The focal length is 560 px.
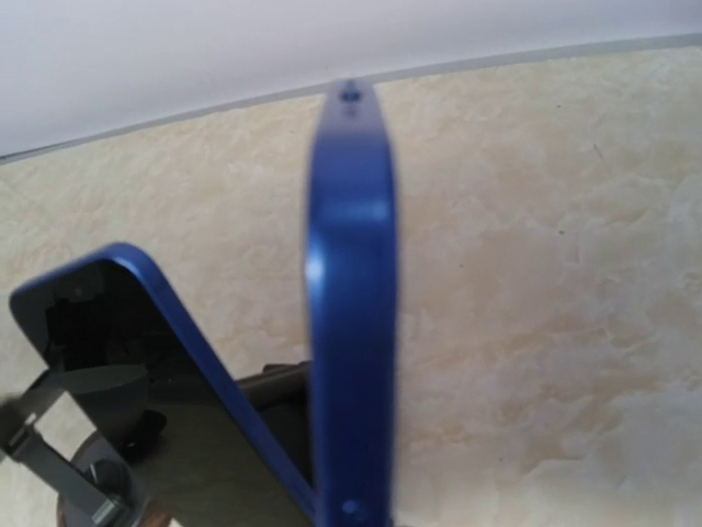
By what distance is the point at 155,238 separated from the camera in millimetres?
421

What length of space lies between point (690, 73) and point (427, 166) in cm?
17.5

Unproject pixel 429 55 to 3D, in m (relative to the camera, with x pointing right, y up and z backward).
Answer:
(0.065, 0.162, -0.418)

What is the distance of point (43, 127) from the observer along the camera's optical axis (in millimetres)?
640

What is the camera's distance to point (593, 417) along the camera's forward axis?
0.735 feet

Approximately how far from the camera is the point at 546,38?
0.38m

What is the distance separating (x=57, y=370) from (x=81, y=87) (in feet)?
1.59

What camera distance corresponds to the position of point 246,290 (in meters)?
0.35

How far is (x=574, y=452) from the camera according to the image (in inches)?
8.65

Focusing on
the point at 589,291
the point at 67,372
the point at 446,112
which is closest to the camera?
the point at 67,372

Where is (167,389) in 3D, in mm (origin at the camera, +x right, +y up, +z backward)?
(-52, -36, -156)

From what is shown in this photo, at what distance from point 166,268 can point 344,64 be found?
21.9cm

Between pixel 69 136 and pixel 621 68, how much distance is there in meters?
0.61

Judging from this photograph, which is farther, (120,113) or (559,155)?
(120,113)

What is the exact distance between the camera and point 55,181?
22.03 inches

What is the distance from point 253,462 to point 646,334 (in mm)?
180

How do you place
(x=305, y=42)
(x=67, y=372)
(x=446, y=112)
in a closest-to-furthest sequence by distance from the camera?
(x=67, y=372)
(x=446, y=112)
(x=305, y=42)

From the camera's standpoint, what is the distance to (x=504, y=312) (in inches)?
10.62

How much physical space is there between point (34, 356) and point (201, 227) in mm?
173

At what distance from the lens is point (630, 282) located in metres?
0.25

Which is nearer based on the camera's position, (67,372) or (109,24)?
(67,372)

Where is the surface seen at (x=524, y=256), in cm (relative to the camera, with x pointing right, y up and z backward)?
(9.3, 0.4, -28.2)

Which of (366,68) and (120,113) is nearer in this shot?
(366,68)
